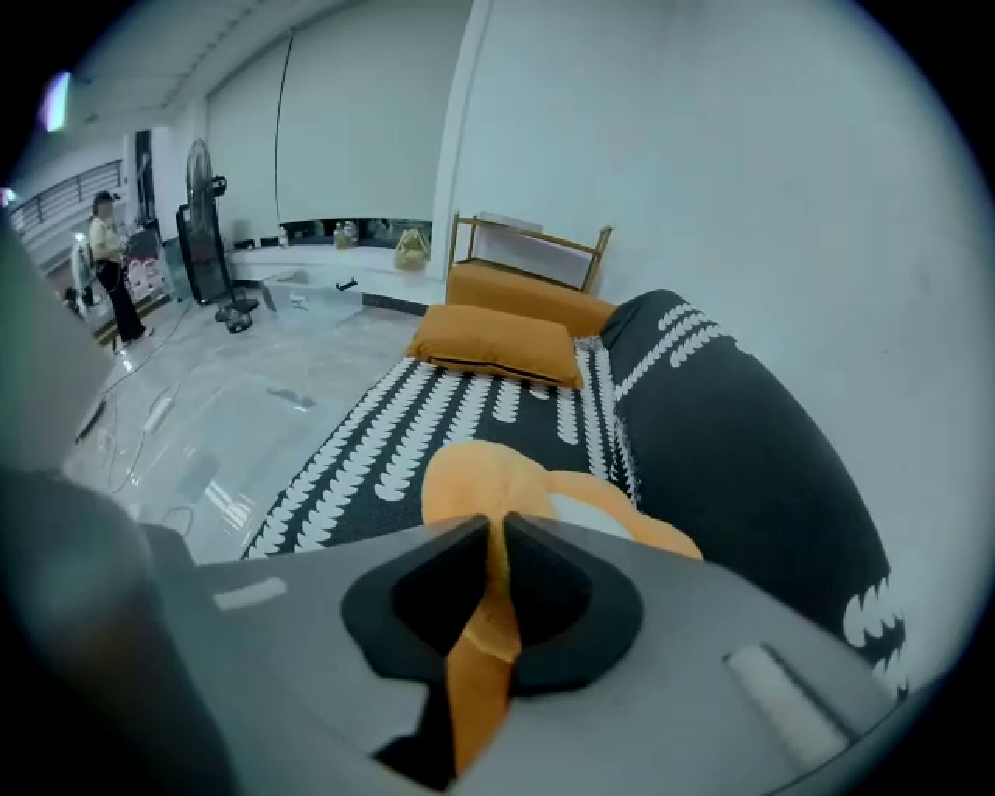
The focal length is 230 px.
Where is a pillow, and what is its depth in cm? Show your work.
Pixel: (460, 338)
Edge pixels: (419, 330), (574, 355)
Size in pixels = sqrt((574 - 419)^2 + (355 - 330)^2) = 157 px
Actual size ≈ 32.4 cm
Depth = focal length * actual size / size in pixels = 230 * 32.4 / 157 = 47.5 cm
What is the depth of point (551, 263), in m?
1.16
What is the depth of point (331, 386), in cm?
93.5
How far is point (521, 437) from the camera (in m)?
0.41
